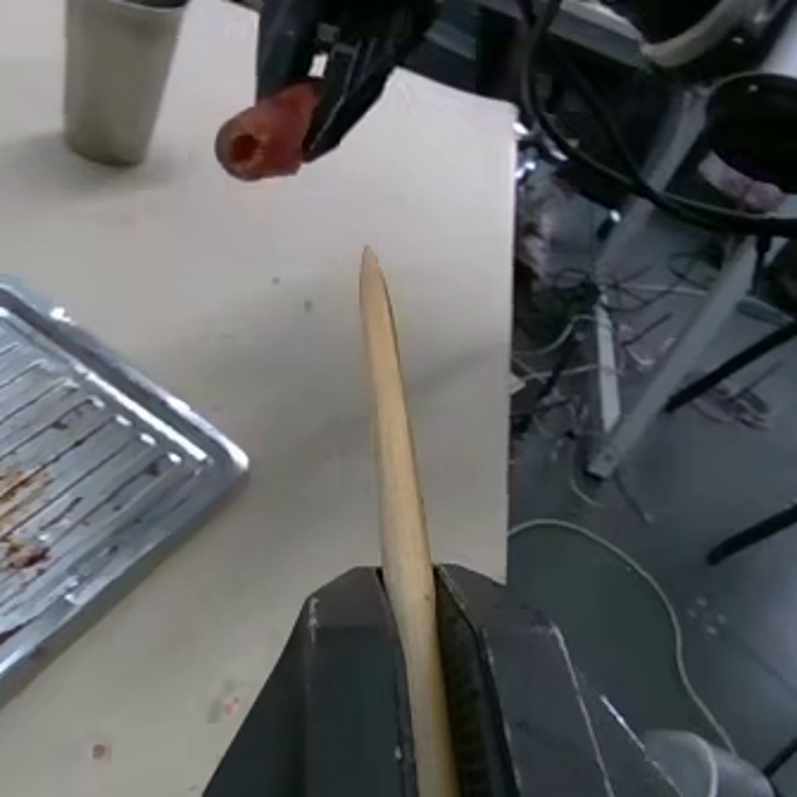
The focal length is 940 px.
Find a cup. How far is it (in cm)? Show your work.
Location: (122, 58)
Endpoints: (66, 63), (170, 66)
Apparent size = √((170 - 66)² + (66 - 63)²) = 104 px
Actual size ≈ 5.1 cm
Distance = focal length · actual size / apparent size = 940 · 5.1 / 104 = 46.1 cm
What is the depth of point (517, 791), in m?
0.064
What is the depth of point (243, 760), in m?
0.071
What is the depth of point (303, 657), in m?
0.077
